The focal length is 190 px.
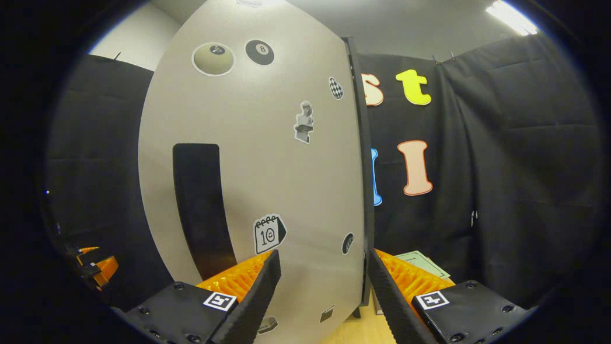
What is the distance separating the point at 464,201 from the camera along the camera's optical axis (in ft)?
2.232

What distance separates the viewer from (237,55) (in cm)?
15.1

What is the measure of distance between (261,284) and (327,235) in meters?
0.182

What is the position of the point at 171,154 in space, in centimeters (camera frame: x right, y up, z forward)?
(-10.2, 1.5, 11.3)

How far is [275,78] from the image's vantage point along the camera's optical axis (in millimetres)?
194

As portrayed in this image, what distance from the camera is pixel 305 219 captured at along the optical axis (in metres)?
0.228

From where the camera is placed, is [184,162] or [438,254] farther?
[438,254]

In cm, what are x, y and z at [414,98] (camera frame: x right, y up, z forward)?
(59.9, 47.8, 84.0)

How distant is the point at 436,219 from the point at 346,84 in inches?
35.77

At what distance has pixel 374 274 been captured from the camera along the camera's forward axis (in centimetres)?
11.3

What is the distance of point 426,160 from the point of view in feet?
2.647

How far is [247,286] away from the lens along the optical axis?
0.289 ft

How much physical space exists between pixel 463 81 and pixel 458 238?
40.45 inches

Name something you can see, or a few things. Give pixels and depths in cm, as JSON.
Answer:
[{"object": "green book", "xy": [422, 261], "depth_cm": 52.2}]

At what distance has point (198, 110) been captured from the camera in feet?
0.422

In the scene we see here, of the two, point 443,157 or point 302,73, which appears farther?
point 443,157

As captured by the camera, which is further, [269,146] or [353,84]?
[353,84]

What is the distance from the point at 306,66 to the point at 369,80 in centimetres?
82.9
